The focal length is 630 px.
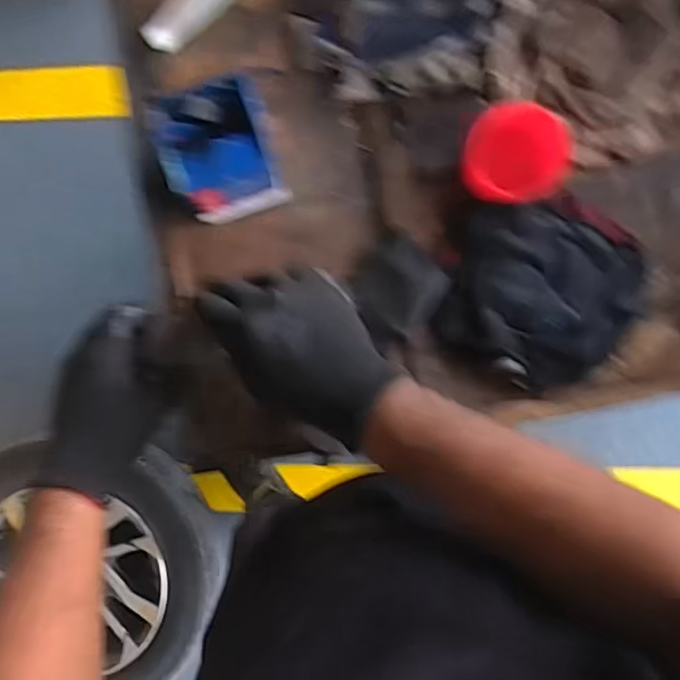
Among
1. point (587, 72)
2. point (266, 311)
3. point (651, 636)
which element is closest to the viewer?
point (651, 636)

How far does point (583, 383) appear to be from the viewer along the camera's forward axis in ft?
1.755

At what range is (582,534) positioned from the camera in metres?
0.334

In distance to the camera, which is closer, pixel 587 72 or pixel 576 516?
pixel 576 516

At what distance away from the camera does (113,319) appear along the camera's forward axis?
479mm

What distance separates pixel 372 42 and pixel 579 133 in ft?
0.618

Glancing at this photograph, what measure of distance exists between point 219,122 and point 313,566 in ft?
1.094

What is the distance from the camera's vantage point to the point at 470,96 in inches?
22.08

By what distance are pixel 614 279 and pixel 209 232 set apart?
34.1 centimetres

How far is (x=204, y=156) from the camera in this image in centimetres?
49.2

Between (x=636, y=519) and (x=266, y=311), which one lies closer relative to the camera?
(x=636, y=519)

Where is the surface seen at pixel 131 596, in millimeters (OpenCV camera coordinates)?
(-419, 516, 1186)

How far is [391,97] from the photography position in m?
0.561

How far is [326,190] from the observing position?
569 mm

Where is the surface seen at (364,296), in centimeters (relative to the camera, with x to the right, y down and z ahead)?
(2.0, -3.6, 55.5)

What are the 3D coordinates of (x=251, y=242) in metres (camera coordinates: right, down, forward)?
(-0.081, -0.086, 0.568)

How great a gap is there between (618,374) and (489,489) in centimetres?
23.0

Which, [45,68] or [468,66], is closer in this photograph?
[468,66]

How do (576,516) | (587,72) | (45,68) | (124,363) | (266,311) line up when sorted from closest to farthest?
(576,516)
(266,311)
(124,363)
(587,72)
(45,68)

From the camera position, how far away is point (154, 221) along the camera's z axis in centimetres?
55.3

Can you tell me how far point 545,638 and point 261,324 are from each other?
24.3cm

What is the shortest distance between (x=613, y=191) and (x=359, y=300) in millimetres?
226

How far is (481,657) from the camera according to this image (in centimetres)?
27.9
